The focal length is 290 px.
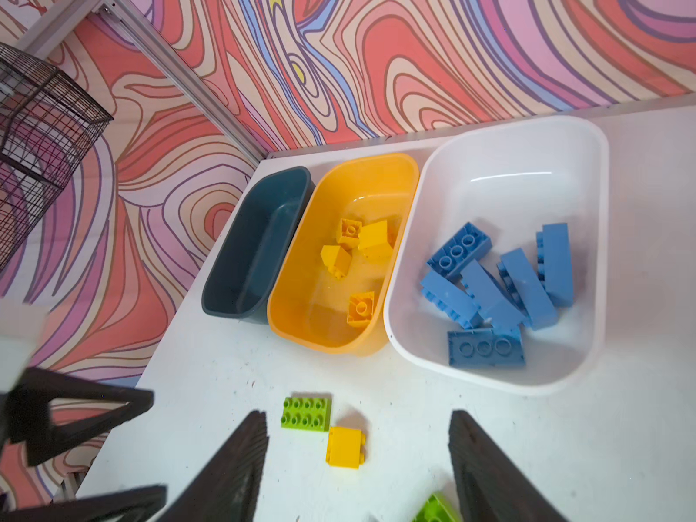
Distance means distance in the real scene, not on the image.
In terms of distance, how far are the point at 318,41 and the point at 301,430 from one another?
50.9 cm

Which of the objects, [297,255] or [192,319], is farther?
[192,319]

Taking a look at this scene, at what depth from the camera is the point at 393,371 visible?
31.7 cm

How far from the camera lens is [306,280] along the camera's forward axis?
0.417 m

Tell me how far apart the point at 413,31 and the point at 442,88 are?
0.266 ft

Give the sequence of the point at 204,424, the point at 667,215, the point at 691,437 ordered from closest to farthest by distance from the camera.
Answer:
the point at 691,437 → the point at 667,215 → the point at 204,424

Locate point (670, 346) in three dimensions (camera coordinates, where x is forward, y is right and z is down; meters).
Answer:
(0.215, 0.242, 0.060)

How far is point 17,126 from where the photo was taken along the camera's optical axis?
452mm

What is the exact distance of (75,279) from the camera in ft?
1.773

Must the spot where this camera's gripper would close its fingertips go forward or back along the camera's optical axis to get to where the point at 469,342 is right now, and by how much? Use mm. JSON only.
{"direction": "forward", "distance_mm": 180}

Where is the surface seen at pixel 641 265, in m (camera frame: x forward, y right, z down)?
(0.244, 0.251, 0.004)

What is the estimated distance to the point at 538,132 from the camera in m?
0.289

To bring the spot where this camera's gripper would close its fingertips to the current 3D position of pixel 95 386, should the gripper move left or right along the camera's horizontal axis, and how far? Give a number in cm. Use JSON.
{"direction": "left", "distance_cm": 18.3}

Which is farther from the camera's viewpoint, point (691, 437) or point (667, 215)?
point (667, 215)

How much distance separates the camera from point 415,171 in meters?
0.340

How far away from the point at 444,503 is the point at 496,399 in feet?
0.289

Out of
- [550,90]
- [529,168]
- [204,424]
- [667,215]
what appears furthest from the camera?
[204,424]

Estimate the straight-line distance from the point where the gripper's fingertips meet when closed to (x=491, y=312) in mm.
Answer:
188

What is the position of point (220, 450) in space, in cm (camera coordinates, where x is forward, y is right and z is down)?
(7.7, -3.3, 4.6)

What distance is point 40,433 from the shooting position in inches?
8.02

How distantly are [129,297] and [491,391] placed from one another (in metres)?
0.673

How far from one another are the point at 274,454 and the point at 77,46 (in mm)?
688

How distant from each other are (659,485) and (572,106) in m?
0.371

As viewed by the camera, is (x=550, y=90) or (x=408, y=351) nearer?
(x=408, y=351)

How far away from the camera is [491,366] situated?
258 millimetres

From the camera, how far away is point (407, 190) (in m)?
0.402

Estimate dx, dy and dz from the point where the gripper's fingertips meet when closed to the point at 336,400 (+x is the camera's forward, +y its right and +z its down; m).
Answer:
(0.243, -0.014, 0.101)
